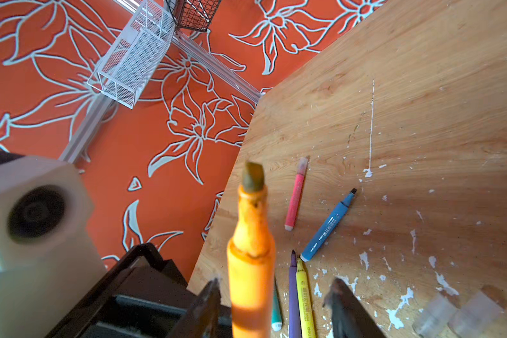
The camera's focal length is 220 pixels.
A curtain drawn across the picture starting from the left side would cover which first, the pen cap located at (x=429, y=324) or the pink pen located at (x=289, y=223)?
the pink pen
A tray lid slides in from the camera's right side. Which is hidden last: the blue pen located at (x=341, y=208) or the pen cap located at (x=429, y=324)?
the blue pen
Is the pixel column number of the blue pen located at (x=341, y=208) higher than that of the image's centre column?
yes
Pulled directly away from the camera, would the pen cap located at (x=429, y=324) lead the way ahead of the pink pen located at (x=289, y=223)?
no
